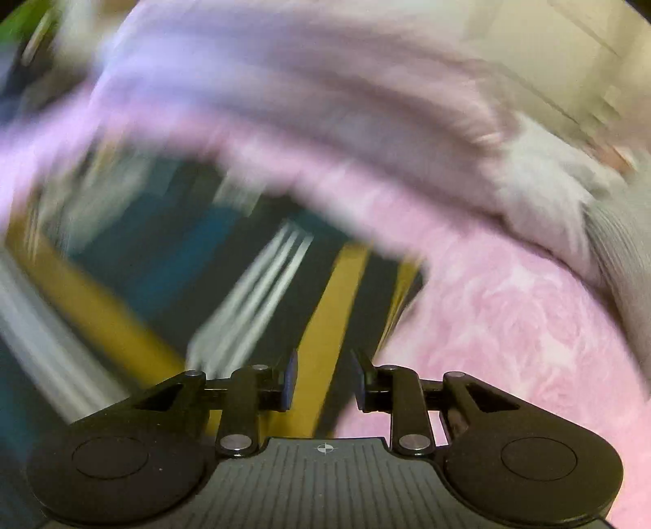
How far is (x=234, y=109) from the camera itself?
0.41 metres

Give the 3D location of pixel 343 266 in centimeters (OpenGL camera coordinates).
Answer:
(3.2, 1.5, -29.9)

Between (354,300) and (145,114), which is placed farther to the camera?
(145,114)

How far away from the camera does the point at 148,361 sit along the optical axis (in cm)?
19.6

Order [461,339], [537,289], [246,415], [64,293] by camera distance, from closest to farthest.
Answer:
[246,415] → [64,293] → [461,339] → [537,289]

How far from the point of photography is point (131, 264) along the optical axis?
23.9 cm

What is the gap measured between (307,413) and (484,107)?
15.48 inches

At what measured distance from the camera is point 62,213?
0.26m

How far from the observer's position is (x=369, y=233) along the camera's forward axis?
345mm

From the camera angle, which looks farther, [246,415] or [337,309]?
[337,309]

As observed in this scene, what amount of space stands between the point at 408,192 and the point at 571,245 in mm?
284

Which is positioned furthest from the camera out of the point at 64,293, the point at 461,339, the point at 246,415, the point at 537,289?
the point at 537,289

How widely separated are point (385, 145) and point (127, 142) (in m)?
0.39

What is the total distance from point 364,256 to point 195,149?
0.933 ft

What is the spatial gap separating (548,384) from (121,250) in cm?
48.4

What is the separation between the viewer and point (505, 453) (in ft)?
0.16

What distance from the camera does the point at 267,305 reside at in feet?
0.82

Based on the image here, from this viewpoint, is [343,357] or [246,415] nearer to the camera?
[246,415]

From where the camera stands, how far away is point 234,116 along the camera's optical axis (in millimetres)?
418

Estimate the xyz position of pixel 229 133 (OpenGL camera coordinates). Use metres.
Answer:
(-0.132, 0.240, -0.439)

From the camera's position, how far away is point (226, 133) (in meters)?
0.44

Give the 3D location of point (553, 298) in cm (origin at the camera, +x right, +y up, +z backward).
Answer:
(38.1, -2.6, -36.9)

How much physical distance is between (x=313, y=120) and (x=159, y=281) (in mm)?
300
